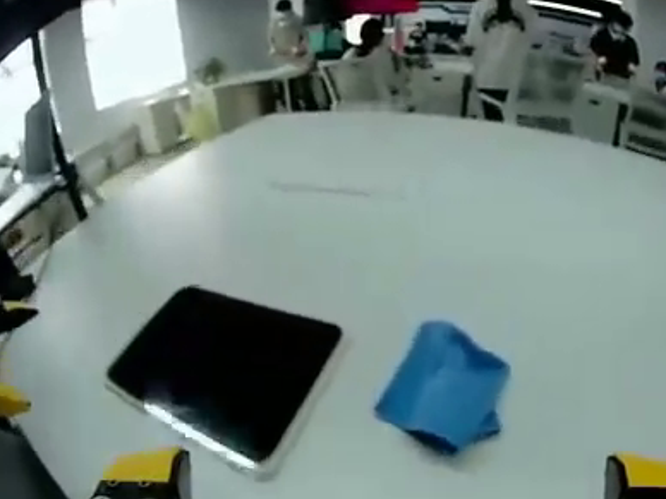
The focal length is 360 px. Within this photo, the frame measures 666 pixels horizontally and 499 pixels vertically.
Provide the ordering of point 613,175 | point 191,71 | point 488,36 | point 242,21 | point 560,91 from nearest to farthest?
point 613,175 < point 560,91 < point 488,36 < point 191,71 < point 242,21

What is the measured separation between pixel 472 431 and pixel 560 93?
209.0cm

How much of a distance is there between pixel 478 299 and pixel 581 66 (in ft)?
6.39

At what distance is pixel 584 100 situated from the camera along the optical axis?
2067 mm

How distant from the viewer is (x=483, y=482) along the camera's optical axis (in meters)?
0.20

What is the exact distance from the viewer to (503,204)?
20.49 inches

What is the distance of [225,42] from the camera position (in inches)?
204.45

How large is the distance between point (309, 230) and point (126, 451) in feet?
1.20

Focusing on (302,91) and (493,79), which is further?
(302,91)

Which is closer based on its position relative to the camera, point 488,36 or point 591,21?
point 488,36

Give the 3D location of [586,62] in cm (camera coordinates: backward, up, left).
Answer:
(-144.2, 110.0, -131.9)

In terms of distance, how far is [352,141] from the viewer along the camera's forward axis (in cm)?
86.6

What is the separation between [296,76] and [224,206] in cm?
377.2

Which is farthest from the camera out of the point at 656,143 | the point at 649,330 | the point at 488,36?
the point at 656,143

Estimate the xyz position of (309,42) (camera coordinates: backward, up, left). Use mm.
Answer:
(-3644, 2369, 335)

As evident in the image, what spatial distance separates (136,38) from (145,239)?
520.1 cm

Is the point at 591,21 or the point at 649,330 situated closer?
the point at 649,330

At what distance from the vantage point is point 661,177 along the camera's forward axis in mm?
624

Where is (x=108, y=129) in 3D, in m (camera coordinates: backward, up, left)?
(-4.059, 1.700, 3.072)

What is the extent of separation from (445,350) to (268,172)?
0.58 m

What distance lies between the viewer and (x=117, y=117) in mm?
4113

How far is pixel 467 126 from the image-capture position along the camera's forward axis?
0.93 m

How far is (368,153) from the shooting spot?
2.529 feet
